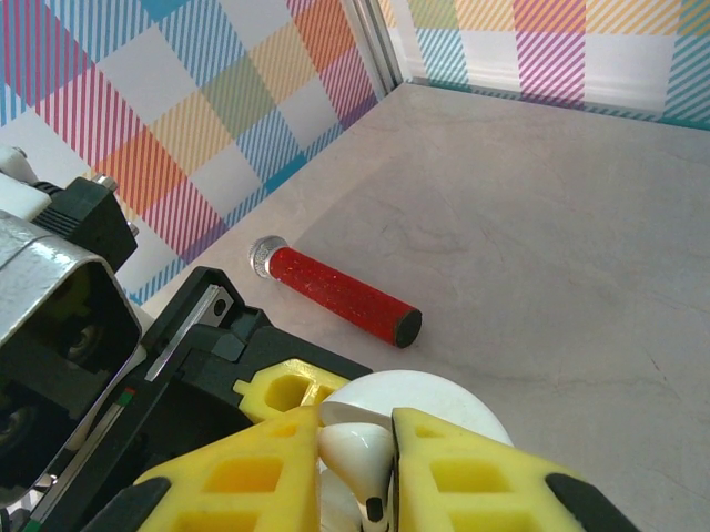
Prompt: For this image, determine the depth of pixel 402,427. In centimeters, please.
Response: Approximately 7.9 cm.

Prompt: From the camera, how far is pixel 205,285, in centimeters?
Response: Maybe 15.0 cm.

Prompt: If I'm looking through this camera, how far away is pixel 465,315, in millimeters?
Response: About 395 mm.

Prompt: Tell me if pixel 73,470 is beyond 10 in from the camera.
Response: No.

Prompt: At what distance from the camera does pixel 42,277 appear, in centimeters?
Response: Roughly 7.1 cm.

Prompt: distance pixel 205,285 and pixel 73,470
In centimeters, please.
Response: It comes to 6.4 cm.

